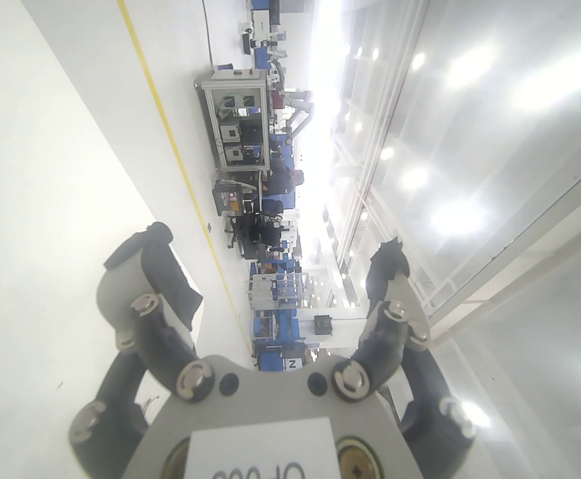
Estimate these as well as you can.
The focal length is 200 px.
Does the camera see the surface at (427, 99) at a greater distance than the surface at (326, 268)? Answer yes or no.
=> no
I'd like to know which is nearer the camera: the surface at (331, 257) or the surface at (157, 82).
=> the surface at (157, 82)
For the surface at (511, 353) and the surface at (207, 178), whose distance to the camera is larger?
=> the surface at (511, 353)
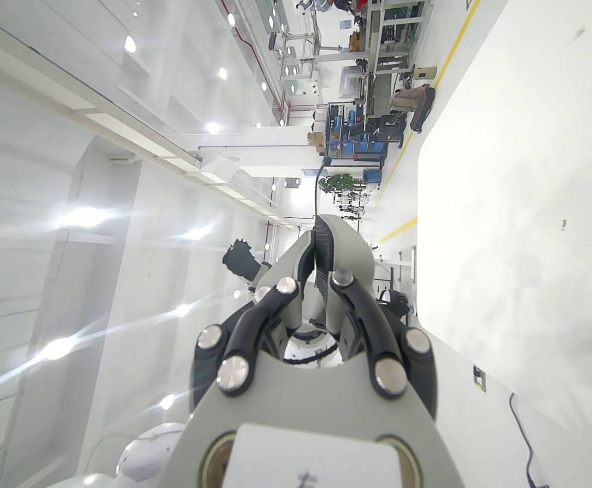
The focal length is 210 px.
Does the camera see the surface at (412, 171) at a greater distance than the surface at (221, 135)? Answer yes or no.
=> no
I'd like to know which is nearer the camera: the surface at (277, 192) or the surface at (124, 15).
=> the surface at (124, 15)
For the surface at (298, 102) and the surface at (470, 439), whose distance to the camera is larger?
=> the surface at (298, 102)
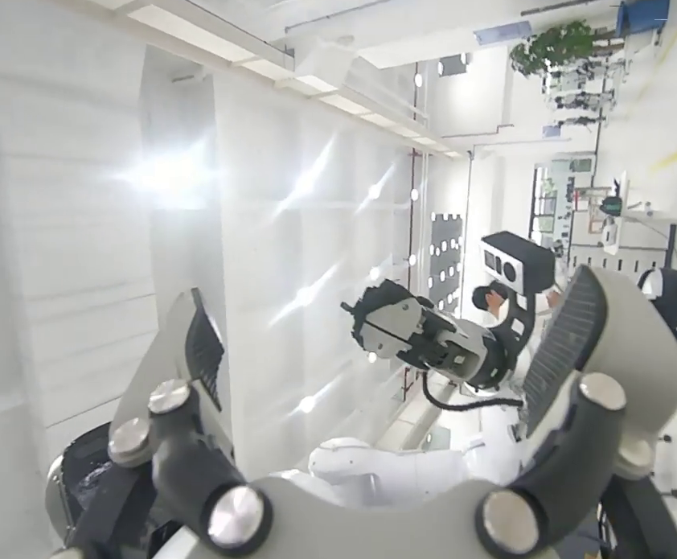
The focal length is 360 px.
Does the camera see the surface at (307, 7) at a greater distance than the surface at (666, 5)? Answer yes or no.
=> yes
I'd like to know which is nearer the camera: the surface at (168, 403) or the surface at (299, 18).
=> the surface at (168, 403)
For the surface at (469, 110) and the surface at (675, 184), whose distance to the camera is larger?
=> the surface at (469, 110)
